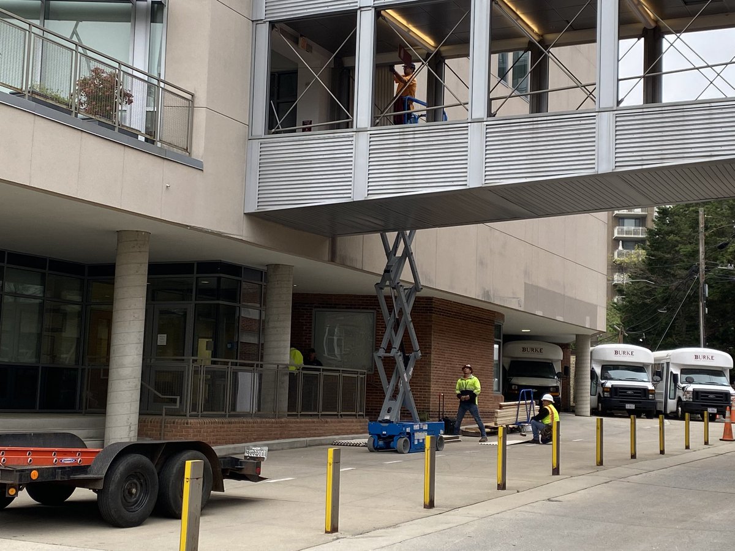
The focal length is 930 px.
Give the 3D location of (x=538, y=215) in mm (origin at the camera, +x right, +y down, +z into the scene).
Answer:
(3366, -1186, 18266)

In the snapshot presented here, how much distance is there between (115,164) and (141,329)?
3.54 metres

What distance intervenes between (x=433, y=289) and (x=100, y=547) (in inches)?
660

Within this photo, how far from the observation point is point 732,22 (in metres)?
18.5

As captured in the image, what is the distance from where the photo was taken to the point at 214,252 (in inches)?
777

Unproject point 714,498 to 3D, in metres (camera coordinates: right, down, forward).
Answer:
(5.14, 3.31, 13.76)

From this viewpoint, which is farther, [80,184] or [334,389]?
[334,389]

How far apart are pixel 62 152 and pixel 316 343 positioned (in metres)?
14.5

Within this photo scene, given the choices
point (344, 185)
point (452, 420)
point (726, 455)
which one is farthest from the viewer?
point (452, 420)

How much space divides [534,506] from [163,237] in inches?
364

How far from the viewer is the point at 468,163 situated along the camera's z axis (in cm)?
1638

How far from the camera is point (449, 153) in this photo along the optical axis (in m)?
16.6

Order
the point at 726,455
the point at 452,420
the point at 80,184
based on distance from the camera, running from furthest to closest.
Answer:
the point at 452,420
the point at 726,455
the point at 80,184

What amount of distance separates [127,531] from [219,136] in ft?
30.6

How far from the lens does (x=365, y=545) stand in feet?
31.2

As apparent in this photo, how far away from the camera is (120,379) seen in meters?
17.0

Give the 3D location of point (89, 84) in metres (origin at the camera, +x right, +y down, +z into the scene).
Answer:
(-4.58, -3.15, 15.28)

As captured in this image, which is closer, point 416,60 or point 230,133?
point 230,133

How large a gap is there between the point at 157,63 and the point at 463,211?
6.45 meters

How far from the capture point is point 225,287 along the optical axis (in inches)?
832

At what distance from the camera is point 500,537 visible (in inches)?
392

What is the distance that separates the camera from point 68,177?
14273mm

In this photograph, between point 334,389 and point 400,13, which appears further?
point 334,389
